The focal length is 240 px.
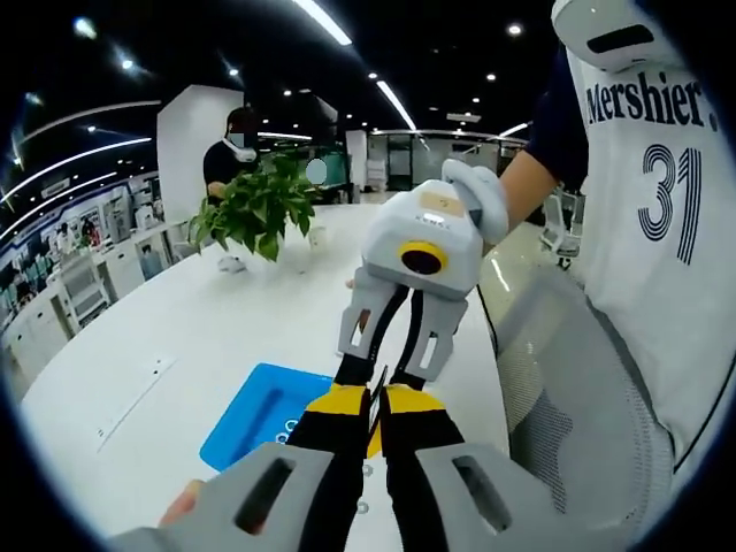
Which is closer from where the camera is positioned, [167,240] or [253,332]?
[253,332]

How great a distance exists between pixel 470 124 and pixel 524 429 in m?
6.650

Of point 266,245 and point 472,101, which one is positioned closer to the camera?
point 266,245

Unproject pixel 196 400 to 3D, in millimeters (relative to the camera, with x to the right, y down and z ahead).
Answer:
(-280, 196, 271)

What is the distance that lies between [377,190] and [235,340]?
651.3 centimetres

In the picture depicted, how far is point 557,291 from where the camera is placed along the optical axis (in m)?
0.292

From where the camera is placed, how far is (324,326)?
1.519 feet

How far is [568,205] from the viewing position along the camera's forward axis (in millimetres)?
3725

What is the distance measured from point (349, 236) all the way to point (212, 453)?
0.924m

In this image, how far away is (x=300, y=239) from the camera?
993 mm

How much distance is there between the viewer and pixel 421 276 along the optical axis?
14.8cm

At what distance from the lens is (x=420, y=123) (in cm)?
526.6

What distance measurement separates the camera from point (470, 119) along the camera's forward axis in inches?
177.25

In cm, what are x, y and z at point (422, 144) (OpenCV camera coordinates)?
(131.1, -345.8, 553.6)

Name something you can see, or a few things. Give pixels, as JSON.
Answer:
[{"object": "tweezers", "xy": [381, 383]}]

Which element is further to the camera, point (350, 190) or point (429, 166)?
point (429, 166)

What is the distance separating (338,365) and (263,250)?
38.3cm

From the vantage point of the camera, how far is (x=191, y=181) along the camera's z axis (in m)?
2.404
